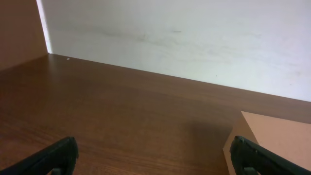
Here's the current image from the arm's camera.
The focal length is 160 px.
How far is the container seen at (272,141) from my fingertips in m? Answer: Around 0.223 metres to the container seen at (272,141).
